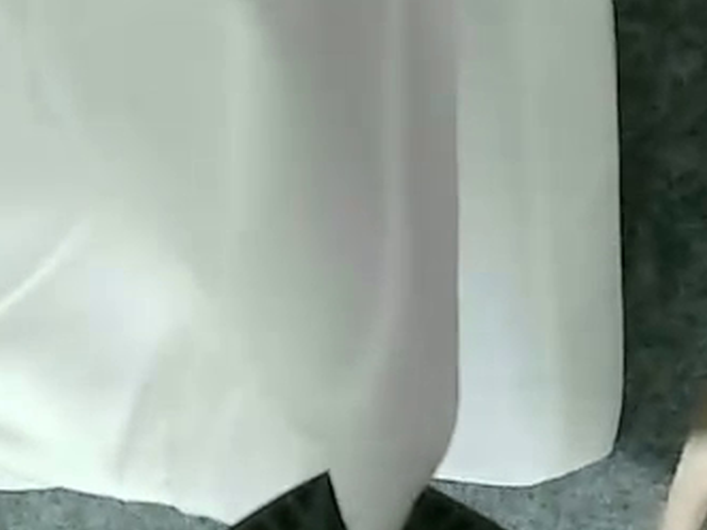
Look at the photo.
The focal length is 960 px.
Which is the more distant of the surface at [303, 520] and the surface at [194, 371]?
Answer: the surface at [194, 371]
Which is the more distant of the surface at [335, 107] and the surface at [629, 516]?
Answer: the surface at [629, 516]
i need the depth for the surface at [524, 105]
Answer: 16.9cm
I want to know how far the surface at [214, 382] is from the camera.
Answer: 17.5cm
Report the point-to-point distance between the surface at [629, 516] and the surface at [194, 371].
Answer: 9.3cm
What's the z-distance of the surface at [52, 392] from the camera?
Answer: 17.8cm
